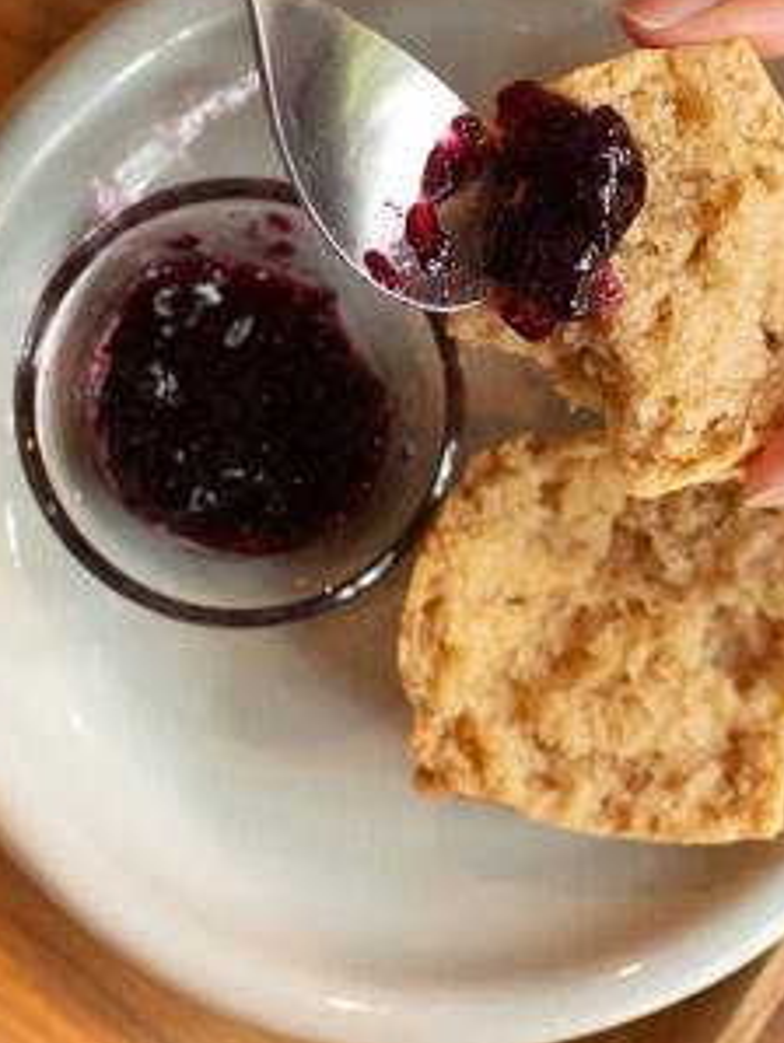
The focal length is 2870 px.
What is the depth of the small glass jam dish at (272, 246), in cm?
42.3
